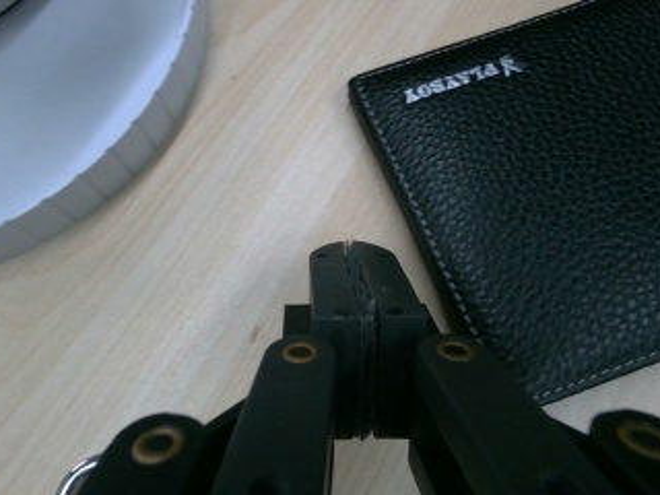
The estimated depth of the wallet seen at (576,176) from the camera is 11.7cm.
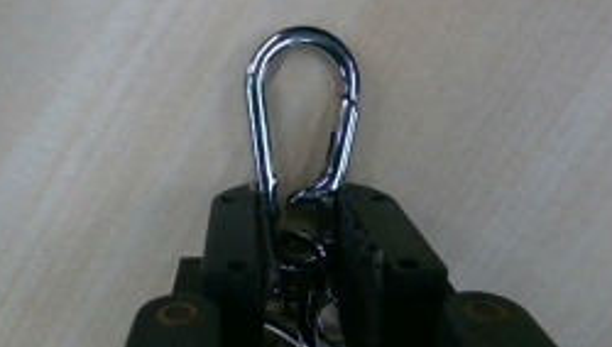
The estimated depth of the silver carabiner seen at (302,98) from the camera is 10.9cm.
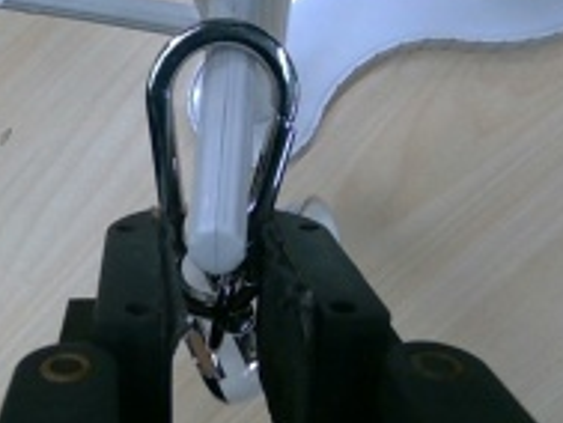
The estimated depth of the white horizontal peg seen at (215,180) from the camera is 9.1cm.
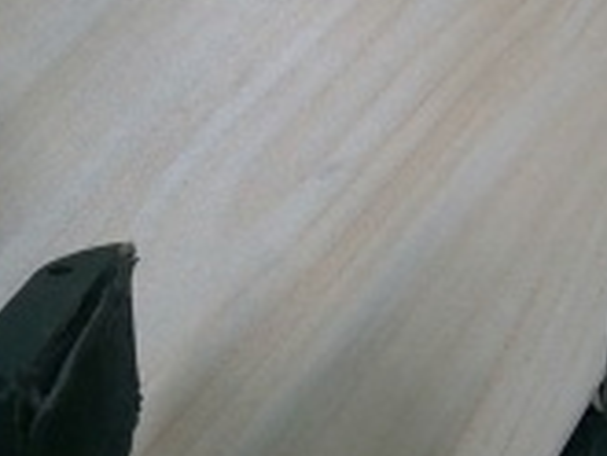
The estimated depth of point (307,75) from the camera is 14.8cm.
